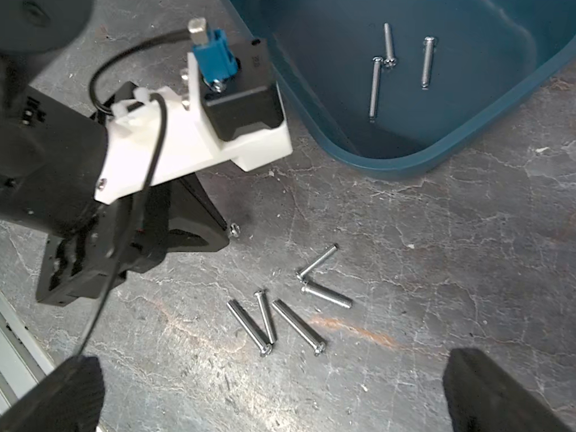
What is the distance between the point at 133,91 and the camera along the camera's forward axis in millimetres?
202

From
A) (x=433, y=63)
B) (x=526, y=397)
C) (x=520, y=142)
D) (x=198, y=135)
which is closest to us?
(x=526, y=397)

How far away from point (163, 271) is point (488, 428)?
0.26 meters

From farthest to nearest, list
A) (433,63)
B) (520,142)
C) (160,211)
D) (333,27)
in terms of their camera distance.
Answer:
(333,27), (433,63), (520,142), (160,211)

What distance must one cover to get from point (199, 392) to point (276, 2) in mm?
296

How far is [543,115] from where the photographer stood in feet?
0.79

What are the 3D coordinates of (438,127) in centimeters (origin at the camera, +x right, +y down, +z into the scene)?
(10.1, -5.7, 25.6)

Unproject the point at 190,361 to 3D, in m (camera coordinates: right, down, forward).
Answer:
(-0.071, 0.096, 0.286)

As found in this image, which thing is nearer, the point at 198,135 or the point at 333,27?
the point at 198,135

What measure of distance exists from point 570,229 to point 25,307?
16.58 inches

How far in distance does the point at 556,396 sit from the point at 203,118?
225 millimetres

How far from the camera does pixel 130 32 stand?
37.6cm

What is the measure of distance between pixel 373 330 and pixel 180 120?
0.17 metres

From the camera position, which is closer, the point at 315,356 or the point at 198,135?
the point at 198,135

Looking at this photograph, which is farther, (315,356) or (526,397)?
(315,356)

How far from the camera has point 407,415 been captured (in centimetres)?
23.8

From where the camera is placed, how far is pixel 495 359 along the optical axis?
9.01 inches

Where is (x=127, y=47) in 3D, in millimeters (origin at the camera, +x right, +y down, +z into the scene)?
(-169, -165, 374)

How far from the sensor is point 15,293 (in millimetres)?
353

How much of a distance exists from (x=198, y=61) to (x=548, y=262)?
0.714ft

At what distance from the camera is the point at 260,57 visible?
16.6 centimetres

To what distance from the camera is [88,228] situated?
185 millimetres

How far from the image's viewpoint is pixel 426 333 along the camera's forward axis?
0.24 metres
